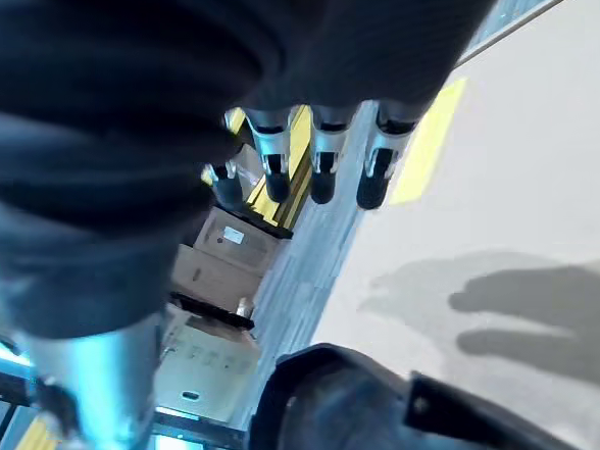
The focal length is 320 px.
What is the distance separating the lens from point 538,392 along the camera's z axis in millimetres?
187

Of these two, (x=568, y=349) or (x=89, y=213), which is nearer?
(x=89, y=213)

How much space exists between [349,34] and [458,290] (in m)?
0.24

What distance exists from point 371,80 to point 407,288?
0.26 metres

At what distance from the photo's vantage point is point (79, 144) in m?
0.04

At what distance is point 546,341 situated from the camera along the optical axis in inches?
7.71

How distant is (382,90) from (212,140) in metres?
0.05

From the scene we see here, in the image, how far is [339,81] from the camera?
3.42 inches

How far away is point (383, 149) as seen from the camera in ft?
0.46

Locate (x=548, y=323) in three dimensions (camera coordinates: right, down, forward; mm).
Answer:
(146, 59, 200)

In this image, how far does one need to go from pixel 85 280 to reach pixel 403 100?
0.307 feet

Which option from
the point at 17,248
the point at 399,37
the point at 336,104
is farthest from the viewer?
the point at 336,104

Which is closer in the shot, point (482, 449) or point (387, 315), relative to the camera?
point (482, 449)

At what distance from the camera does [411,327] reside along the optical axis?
0.29 meters

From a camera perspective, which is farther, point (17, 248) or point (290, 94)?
point (290, 94)

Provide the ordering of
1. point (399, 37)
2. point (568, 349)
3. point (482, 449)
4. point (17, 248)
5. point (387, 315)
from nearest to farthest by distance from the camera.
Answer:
point (17, 248)
point (399, 37)
point (482, 449)
point (568, 349)
point (387, 315)

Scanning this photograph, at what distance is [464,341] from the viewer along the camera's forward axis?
0.793 ft

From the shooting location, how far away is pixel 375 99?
9.9cm

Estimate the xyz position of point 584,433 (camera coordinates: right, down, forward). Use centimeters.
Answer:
(13.8, 10.2, 16.1)

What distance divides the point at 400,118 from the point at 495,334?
0.598 feet

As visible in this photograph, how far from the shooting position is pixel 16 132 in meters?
0.04

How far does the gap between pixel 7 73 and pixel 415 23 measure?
7.4 cm

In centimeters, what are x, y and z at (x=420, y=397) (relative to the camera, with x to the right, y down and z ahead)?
(5.4, 7.8, 14.7)
